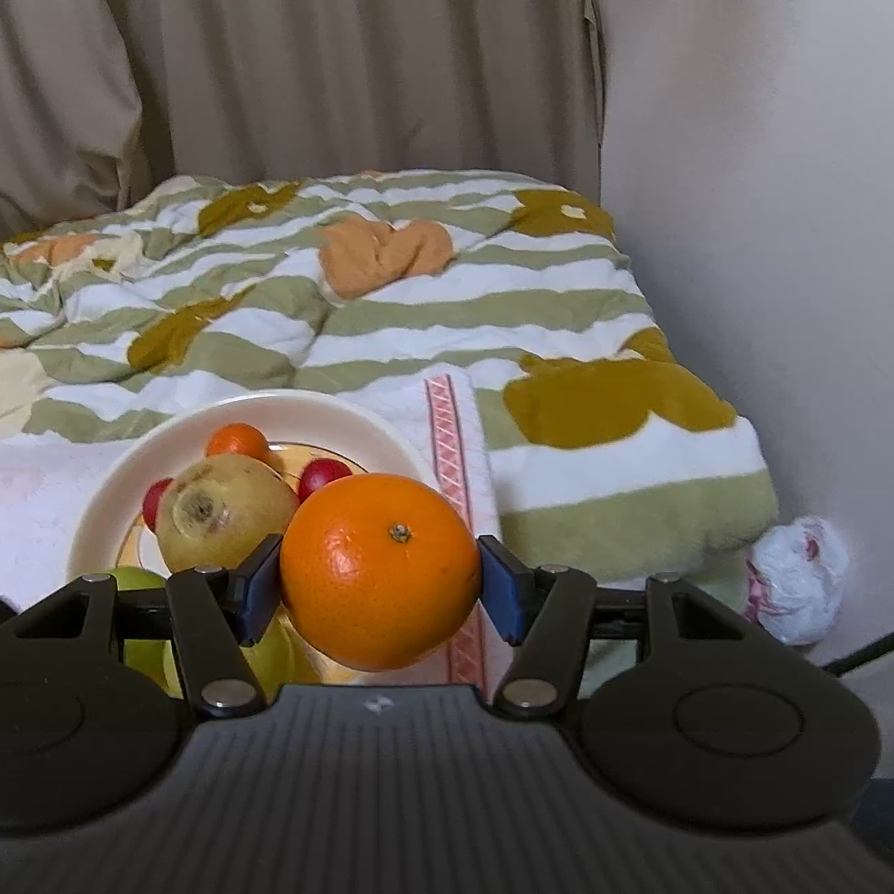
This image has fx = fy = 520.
Sweeping the gripper from the image's right edge toward its left edge, which object does it meet first, the small orange @ [241, 439] or the large orange @ [379, 563]?
the large orange
From the camera's angle, does the small orange @ [241, 439] head right if it's pushed at the large orange @ [379, 563]?
yes
If the white plastic bag @ [800, 563] gets towed away from the middle of the image, which side goes last, right or left?
left
